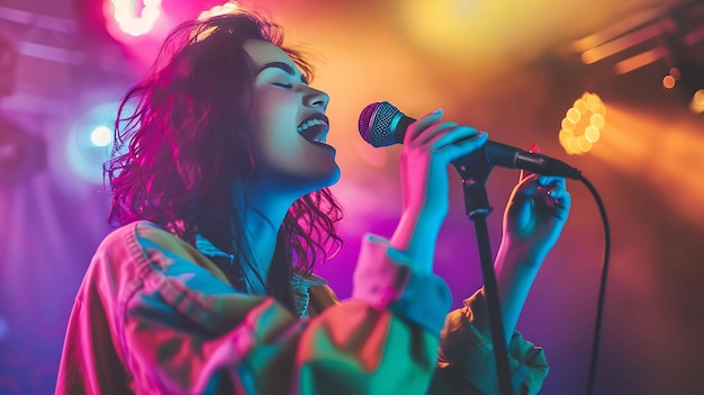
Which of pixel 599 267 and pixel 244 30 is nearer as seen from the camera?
pixel 244 30

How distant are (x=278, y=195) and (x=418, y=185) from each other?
54cm

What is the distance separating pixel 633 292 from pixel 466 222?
115 centimetres

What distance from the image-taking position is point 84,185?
2934 millimetres

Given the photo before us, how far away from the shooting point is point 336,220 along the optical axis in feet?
6.26

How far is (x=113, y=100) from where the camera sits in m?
2.94

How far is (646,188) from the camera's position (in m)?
3.50

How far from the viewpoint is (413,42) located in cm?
332

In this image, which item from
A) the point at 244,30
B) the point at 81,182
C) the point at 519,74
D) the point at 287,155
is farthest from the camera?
the point at 519,74

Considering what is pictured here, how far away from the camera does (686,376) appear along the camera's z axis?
330 cm

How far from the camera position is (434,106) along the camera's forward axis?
3.32 meters

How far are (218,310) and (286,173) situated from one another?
60 centimetres

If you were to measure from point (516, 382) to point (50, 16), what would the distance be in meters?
2.85

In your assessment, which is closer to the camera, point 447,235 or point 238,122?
point 238,122

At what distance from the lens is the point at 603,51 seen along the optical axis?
3547 millimetres

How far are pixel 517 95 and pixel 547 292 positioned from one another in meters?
1.20

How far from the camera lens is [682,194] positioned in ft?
11.5

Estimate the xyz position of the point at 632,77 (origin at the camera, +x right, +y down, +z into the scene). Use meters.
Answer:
(1.78, -0.76, 3.61)

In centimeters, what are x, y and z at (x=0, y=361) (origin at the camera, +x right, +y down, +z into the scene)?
(-175, 82, 283)

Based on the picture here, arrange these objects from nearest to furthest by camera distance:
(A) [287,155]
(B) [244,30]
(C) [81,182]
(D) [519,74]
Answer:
1. (A) [287,155]
2. (B) [244,30]
3. (C) [81,182]
4. (D) [519,74]

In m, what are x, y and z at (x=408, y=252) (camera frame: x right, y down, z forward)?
(0.09, 0.08, 0.87)

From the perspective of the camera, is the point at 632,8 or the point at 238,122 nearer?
the point at 238,122

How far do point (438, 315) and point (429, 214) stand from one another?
0.18 m
